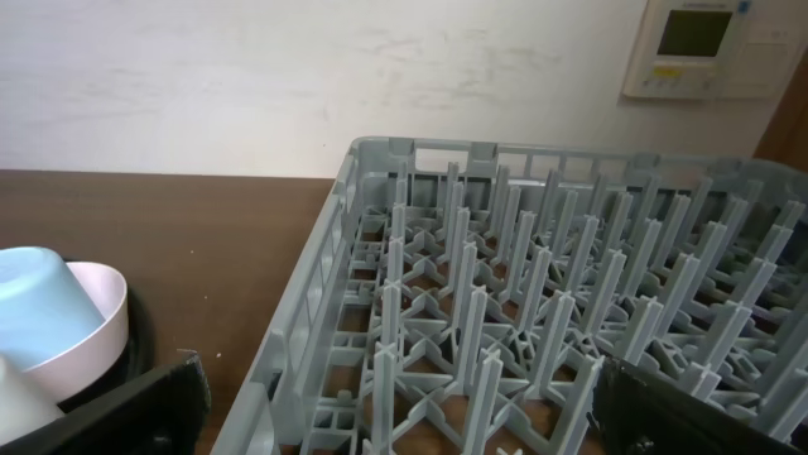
The correct sideways move for the gripper to line up with the white bowl located at column 68, row 372 is to the left.
Looking at the gripper, you'd find the light blue cup located at column 52, row 316 off to the left in this shot.
